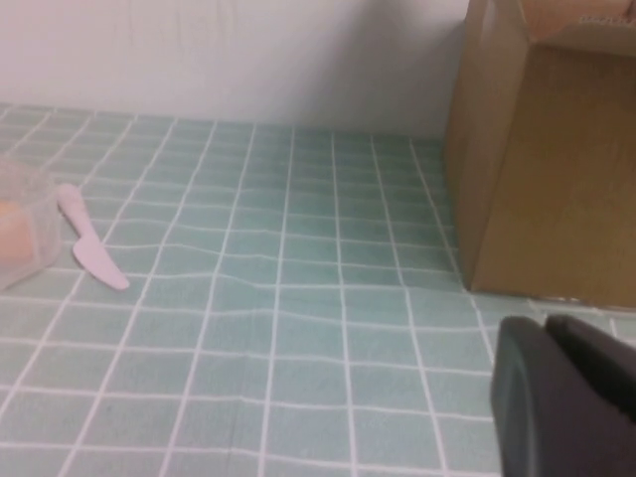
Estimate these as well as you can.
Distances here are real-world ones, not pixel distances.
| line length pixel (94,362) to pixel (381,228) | 270 millimetres. |
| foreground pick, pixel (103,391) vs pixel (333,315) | Pixel (103,391). |
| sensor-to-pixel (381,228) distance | 531 millimetres. |
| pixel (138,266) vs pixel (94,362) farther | Pixel (138,266). |
